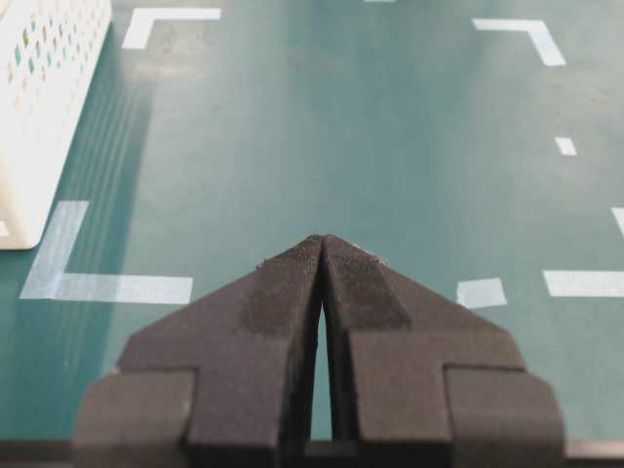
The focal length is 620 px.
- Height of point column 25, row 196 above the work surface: 3 centimeters
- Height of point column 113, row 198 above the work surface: 0 centimeters
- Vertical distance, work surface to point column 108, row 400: 21 centimeters
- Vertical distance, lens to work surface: 26 centimeters
